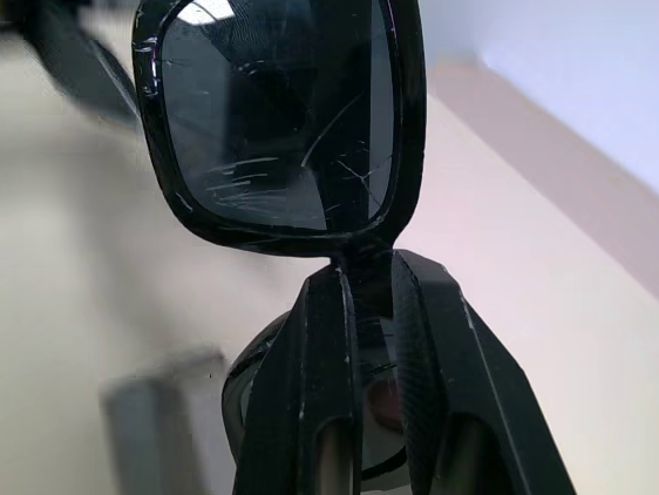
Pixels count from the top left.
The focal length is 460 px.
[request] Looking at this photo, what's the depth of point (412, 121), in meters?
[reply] About 0.100 m
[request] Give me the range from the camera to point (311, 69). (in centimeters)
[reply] About 9.9 cm
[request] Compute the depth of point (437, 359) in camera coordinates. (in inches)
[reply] About 2.6 in
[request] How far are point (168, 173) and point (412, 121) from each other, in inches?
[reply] About 2.2 in
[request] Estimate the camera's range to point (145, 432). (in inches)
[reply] About 8.5 in
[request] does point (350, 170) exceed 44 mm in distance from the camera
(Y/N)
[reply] Y
